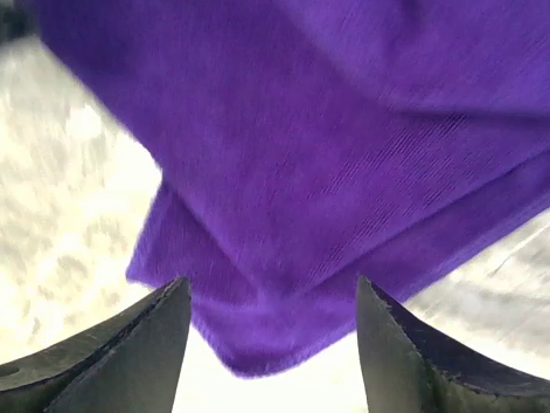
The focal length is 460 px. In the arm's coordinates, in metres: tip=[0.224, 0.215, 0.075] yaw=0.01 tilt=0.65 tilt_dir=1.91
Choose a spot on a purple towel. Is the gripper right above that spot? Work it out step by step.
Purple towel: pixel (349, 116)
Spot straight below the gripper: (306, 243)
Error right in the image ≈ 0.017 m
Error up in the image ≈ 0.054 m
Image right, in the arm's axes = (cos(yaw), sin(yaw)) = (cos(0.01), sin(0.01)) = (1.000, 0.010)
Image up, in the arm's axes = (-sin(yaw), cos(yaw)) = (-0.010, 1.000)
Move = error right · image right + error up · image up = 0.017 · (1.000, 0.010) + 0.054 · (-0.010, 1.000) = (0.016, 0.054) m
Target = tip + move = (0.224, 0.215) + (0.016, 0.054) = (0.240, 0.269) m
Length of the move = √(0.016² + 0.054²) = 0.056 m
Lined up (within 0.02 m)? 0.056 ≥ 0.02, so no
